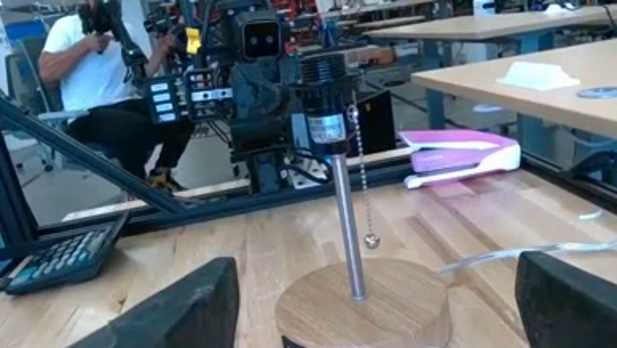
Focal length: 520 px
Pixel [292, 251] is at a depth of 0.605 m.
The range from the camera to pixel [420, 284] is 0.429 m.
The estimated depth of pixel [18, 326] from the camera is 0.529 m.
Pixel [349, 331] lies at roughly 0.383 m from the camera.
